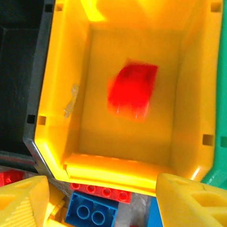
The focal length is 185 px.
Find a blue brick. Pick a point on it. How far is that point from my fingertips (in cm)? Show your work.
Where the fingertips would meet: at (102, 183), depth ≈ 9.3 cm
Blue brick: at (90, 212), depth ≈ 18.3 cm
Forward = object depth − fingertip depth = 18.3 − 9.3 = 9.0 cm
Right of the fingertips ≈ -1.1 cm
Down from the fingertips ≈ 6.4 cm
Distance = √(forward² + right² + down²) = √(9.0² + (-1.1)² + 6.4²) = 11.1 cm
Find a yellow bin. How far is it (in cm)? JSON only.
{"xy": [59, 70], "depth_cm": 14.3}
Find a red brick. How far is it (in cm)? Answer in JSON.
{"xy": [131, 90], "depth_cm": 17.3}
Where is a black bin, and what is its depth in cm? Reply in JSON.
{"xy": [0, 70], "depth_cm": 23.7}
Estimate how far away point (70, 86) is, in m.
0.166
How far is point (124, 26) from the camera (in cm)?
19.9
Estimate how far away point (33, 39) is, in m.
0.232
